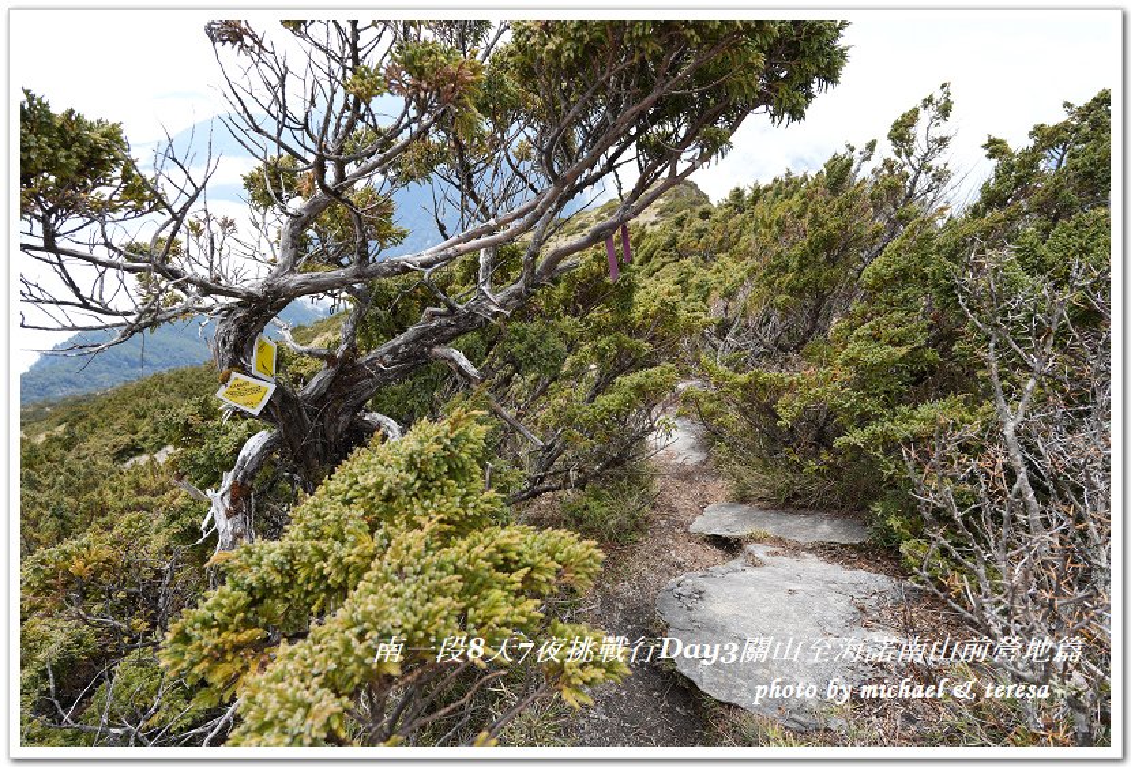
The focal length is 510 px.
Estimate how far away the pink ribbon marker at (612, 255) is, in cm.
347.2
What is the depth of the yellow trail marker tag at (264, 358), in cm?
324.8
